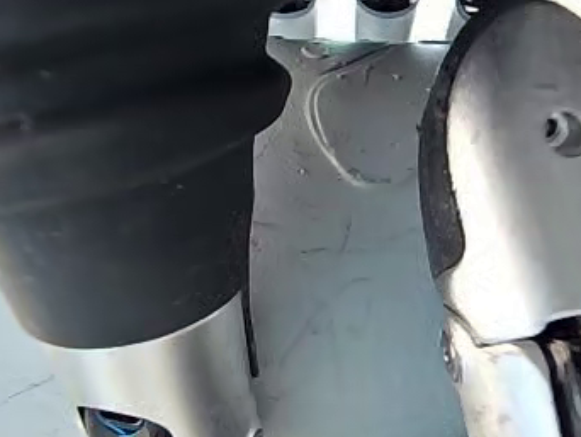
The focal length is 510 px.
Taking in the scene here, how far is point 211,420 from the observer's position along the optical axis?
75 millimetres

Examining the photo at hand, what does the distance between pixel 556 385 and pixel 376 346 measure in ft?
0.11

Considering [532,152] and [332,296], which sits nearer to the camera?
[532,152]

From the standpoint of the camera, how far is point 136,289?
6.9 cm

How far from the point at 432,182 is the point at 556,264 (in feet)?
0.06

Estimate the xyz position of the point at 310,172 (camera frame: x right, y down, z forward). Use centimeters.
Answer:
(0.3, -0.8, 8.8)

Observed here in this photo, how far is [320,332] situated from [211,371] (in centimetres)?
2.1

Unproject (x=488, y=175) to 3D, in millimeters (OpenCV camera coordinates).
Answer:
(24, -5, 62)

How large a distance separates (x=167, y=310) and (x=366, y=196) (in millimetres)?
38

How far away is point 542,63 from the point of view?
6.2 centimetres

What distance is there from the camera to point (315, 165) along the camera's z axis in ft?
0.29

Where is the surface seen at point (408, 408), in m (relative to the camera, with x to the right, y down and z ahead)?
(0.020, 0.033, 0.087)

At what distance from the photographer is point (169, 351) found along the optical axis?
0.07 meters

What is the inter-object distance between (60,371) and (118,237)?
0.079 ft

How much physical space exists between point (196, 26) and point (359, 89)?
0.132 feet

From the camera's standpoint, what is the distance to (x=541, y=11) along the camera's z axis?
6.4 centimetres

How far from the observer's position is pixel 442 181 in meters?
0.07

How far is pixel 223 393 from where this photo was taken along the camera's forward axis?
0.250 ft

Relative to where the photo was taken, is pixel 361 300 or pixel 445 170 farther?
pixel 361 300

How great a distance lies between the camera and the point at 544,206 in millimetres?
59
